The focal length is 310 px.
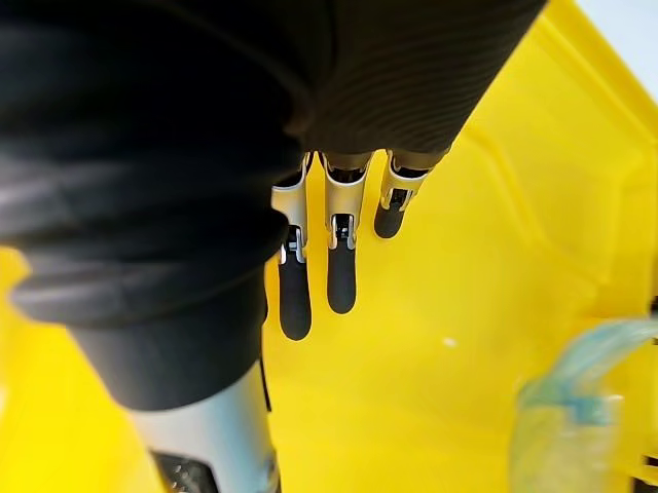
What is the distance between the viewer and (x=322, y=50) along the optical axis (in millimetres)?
49

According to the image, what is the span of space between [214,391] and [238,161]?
0.043m

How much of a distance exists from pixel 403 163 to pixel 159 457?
0.349 ft

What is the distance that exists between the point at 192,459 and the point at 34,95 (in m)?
0.065

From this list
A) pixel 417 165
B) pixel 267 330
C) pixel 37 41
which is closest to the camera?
pixel 37 41

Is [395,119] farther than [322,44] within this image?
Yes

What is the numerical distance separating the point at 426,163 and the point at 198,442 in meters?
0.103

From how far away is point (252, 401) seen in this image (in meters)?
0.067

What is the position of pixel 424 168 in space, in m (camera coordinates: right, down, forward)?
(0.038, -0.033, 0.114)

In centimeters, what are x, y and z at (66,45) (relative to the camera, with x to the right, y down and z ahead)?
(-2.8, -2.4, 3.4)

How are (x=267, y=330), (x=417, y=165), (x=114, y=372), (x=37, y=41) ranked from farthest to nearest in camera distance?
1. (x=267, y=330)
2. (x=417, y=165)
3. (x=114, y=372)
4. (x=37, y=41)

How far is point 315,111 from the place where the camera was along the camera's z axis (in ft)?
0.207

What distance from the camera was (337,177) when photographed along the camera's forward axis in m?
0.122

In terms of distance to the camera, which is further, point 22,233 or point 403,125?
point 403,125

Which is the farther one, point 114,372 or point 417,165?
point 417,165

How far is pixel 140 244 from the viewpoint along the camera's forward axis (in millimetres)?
47

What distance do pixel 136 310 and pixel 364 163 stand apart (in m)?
0.086

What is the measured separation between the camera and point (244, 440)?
0.216 feet

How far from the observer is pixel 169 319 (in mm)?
52

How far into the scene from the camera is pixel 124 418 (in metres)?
0.143

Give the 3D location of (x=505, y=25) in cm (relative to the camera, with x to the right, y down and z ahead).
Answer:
(3.0, -3.8, 5.0)

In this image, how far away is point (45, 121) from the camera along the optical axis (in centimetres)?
3.8
